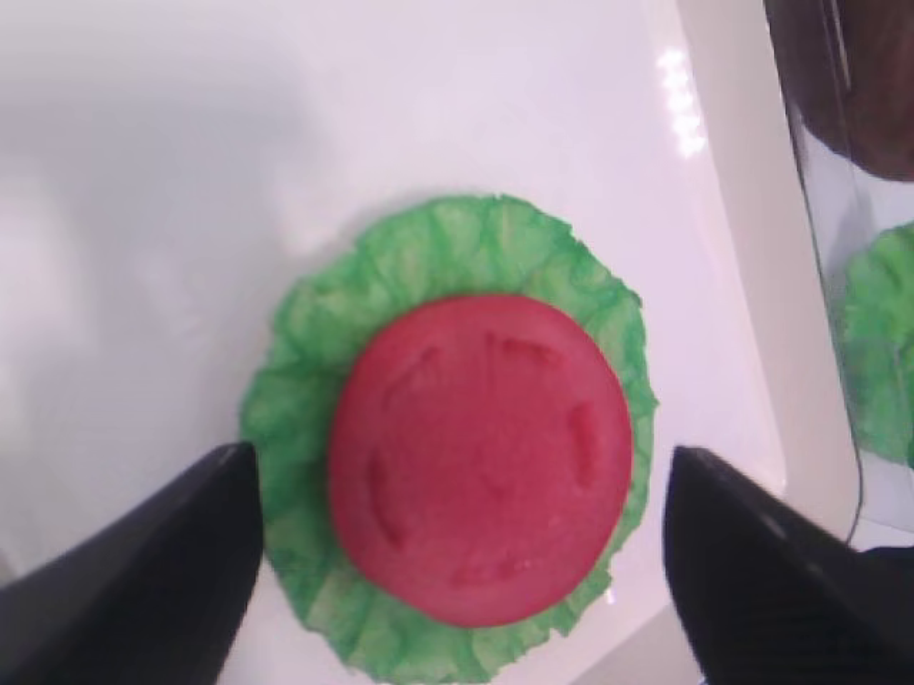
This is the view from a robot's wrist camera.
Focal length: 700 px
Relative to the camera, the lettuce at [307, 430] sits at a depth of 158mm.
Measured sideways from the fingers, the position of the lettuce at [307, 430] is 35mm left.
